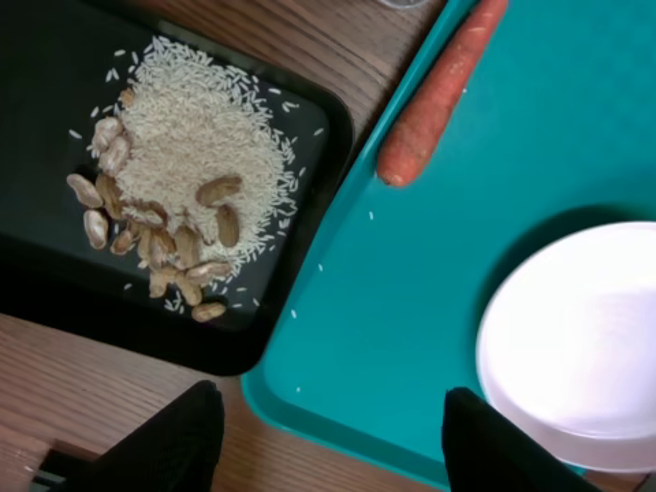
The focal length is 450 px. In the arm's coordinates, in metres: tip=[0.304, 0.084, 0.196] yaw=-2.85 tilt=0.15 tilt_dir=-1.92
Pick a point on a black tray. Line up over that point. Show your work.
Black tray: pixel (3, 62)
Spot straight below the gripper: (305, 197)
Offset right in the image ≈ -0.166 m
Offset up in the image ≈ 0.077 m
Image right, in the arm's axes = (cos(yaw), sin(yaw)) = (cos(-2.85), sin(-2.85)) = (-0.958, -0.287)
Image up, in the arm's axes = (-sin(yaw), cos(yaw)) = (0.287, -0.958)
Move = offset right × image right + offset up × image up = -0.166 × (-0.958, -0.287) + 0.077 × (0.287, -0.958) = (0.181, -0.026) m
Goal = tip + move = (0.304, 0.084) + (0.181, -0.026) = (0.485, 0.058) m
Length of the move = √(0.181² + (-0.026)²) = 0.183 m
Lined up already (within 0.02 m)? 0.183 ≥ 0.02, so no
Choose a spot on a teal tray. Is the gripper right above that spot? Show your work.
Teal tray: pixel (608, 130)
Spot straight below the gripper: (305, 197)
Offset right in the image ≈ 0.196 m
Offset up in the image ≈ 0.044 m
Image right, in the arm's axes = (cos(yaw), sin(yaw)) = (cos(-2.85), sin(-2.85)) = (-0.958, -0.287)
Image up, in the arm's axes = (-sin(yaw), cos(yaw)) = (0.287, -0.958)
Move = offset right × image right + offset up × image up = 0.196 × (-0.958, -0.287) + 0.044 × (0.287, -0.958) = (-0.175, -0.098) m
Goal = tip + move = (0.304, 0.084) + (-0.175, -0.098) = (0.129, -0.014) m
Length of the move = √((-0.175)² + (-0.098)²) = 0.201 m
Lined up (within 0.02 m)? 0.201 ≥ 0.02, so no
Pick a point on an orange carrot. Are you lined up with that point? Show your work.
Orange carrot: pixel (422, 120)
Spot straight below the gripper: (305, 197)
Offset right in the image ≈ 0.067 m
Offset up in the image ≈ 0.049 m
Image right, in the arm's axes = (cos(yaw), sin(yaw)) = (cos(-2.85), sin(-2.85)) = (-0.958, -0.287)
Image up, in the arm's axes = (-sin(yaw), cos(yaw)) = (0.287, -0.958)
Move = offset right × image right + offset up × image up = 0.067 × (-0.958, -0.287) + 0.049 × (0.287, -0.958) = (-0.050, -0.066) m
Goal = tip + move = (0.304, 0.084) + (-0.050, -0.066) = (0.254, 0.018) m
Length of the move = √((-0.050)² + (-0.066)²) = 0.083 m
Lined up (within 0.02 m)? 0.083 ≥ 0.02, so no
